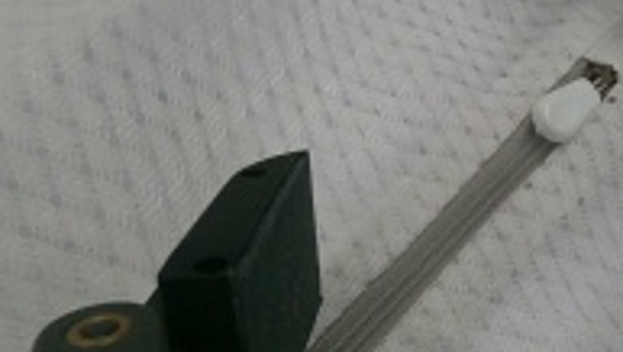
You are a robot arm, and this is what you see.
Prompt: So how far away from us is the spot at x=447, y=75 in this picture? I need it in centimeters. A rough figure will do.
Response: 16 cm

